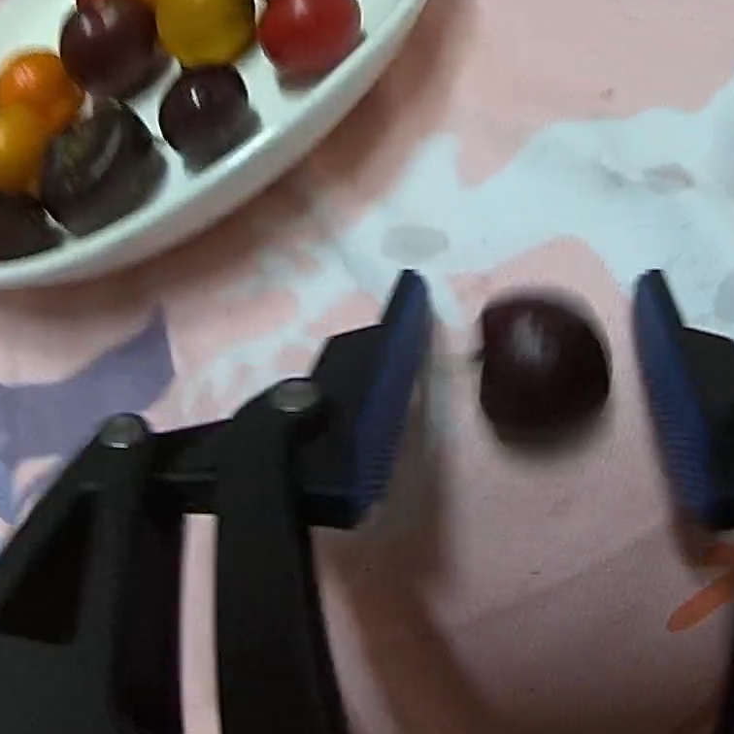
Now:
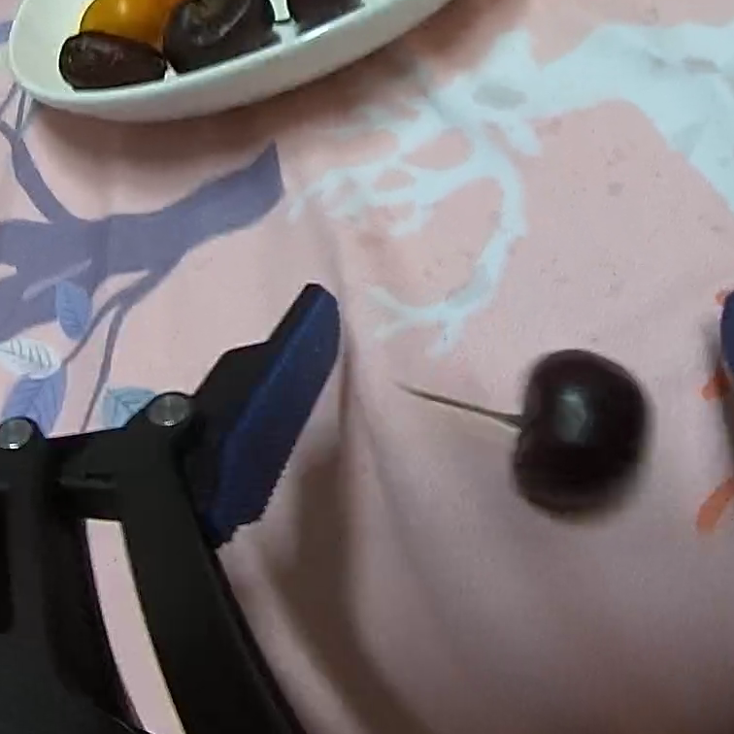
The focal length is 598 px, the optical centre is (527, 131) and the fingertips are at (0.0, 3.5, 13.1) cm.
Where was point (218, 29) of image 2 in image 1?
[90, 170]
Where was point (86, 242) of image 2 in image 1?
[2, 411]
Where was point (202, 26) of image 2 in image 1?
[73, 169]
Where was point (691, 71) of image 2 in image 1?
[656, 187]
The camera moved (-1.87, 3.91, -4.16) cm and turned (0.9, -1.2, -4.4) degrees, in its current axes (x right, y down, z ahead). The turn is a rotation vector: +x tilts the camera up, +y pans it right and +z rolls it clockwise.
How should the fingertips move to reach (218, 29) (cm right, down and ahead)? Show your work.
Match in image 1: (90, 170)
Lens distortion: too large to triangulate
Estimated depth ~ 18.0 cm
Right of the camera ~ -10.4 cm
Down from the camera ~ -3.4 cm
From the fingertips = (right, down, depth) - fingertips = (-10.4, -3.4, 18.0) - (0.0, 3.5, 13.1) = (-10.4, -6.9, 4.9) cm
Between the fingers? no
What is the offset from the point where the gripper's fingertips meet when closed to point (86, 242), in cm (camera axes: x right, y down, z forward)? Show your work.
Match in image 1: (2, 411)
Lens distortion: too large to triangulate
Estimated depth ~ 15.7 cm
Right of the camera ~ -14.7 cm
Down from the camera ~ 3.7 cm
From the fingertips = (right, down, depth) - fingertips = (-14.7, 3.7, 15.7) - (0.0, 3.5, 13.1) = (-14.7, 0.2, 2.6) cm
Between the fingers? no
